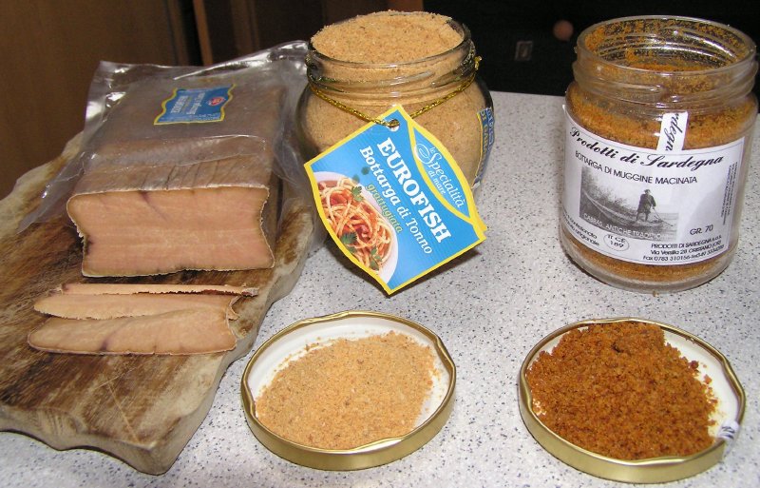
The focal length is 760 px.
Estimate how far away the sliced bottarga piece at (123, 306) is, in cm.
27.1
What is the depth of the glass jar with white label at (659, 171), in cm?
25.2
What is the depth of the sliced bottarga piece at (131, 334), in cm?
25.8
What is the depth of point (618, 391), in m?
0.22
